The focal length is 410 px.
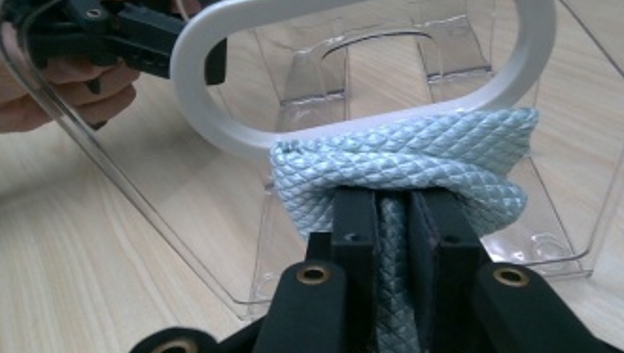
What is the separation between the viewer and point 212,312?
19.3cm

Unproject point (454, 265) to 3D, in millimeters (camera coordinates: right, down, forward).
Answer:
(25, 15, 69)

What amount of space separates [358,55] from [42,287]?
25.6cm

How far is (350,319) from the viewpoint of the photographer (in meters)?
0.074

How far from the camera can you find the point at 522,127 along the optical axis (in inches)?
3.48

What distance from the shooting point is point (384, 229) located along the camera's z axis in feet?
0.302

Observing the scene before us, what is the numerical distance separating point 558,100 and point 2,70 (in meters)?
0.292

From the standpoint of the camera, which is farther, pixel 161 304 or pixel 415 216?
pixel 161 304

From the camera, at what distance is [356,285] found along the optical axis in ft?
0.239

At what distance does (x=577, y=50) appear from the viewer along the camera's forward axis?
0.256 m

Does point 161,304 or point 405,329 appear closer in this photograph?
point 405,329

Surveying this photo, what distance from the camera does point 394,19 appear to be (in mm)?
351

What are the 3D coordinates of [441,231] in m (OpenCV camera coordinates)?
(0.024, 0.010, 0.073)

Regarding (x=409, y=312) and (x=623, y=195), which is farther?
(x=623, y=195)

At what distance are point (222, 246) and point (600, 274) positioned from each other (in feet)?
0.575

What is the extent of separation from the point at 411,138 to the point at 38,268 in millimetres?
245

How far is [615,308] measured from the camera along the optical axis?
144 millimetres
